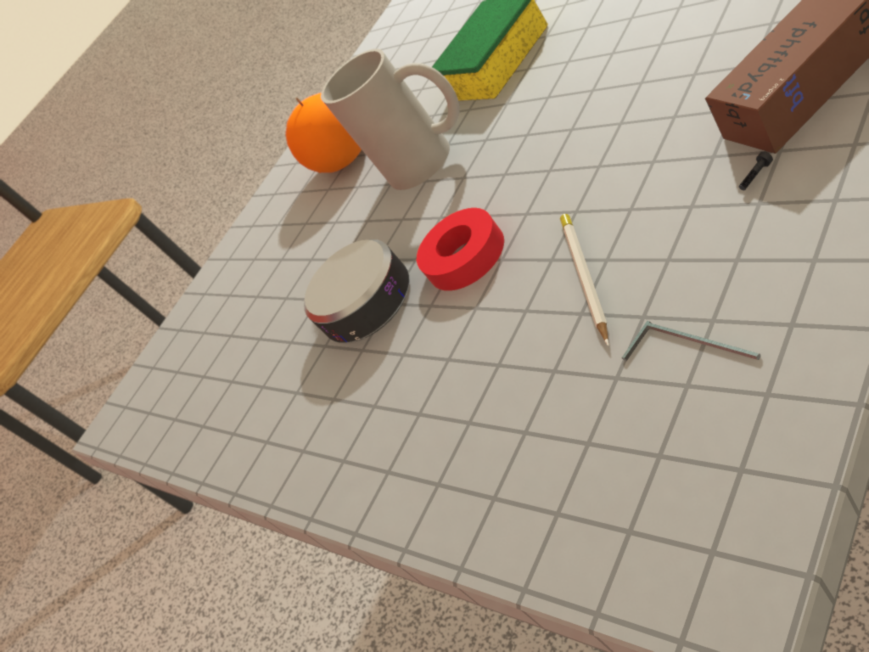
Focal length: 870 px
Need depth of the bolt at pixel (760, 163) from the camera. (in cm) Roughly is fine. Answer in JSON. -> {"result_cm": 55}
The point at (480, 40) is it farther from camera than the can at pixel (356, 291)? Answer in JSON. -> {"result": true}
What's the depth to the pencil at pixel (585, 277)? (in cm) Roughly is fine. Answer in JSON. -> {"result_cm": 58}
